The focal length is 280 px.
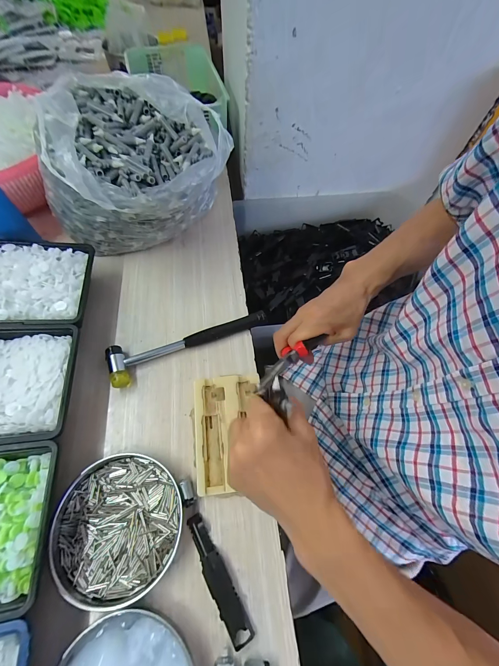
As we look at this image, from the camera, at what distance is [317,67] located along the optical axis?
1.523 ft

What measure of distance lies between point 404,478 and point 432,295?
19.7cm

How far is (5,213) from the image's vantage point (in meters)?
0.412

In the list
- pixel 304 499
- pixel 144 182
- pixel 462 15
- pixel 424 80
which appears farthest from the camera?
pixel 424 80

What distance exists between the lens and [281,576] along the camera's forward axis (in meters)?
0.298

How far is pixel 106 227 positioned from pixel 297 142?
0.428m

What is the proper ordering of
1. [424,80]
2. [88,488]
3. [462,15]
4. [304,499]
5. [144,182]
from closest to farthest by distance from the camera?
[304,499]
[88,488]
[144,182]
[462,15]
[424,80]

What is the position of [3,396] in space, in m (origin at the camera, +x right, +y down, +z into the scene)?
(-0.289, 0.075, 0.325)

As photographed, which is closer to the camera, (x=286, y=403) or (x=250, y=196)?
(x=286, y=403)

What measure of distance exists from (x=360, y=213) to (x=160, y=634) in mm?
853

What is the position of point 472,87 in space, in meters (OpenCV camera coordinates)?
(0.430, -0.473, 0.532)

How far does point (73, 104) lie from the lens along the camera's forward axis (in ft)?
1.254

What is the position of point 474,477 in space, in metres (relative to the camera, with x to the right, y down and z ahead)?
(0.196, 0.125, 0.240)

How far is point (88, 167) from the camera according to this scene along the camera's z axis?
0.373 meters

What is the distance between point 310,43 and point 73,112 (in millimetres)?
381

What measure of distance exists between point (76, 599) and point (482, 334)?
444mm

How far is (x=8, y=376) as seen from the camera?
336mm

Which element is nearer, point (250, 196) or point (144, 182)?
point (144, 182)

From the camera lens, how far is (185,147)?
1.348 feet

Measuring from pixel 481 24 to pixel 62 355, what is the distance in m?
0.818

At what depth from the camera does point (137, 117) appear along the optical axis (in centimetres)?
41.5

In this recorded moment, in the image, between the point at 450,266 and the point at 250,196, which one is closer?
the point at 450,266

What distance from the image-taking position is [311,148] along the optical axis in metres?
0.598
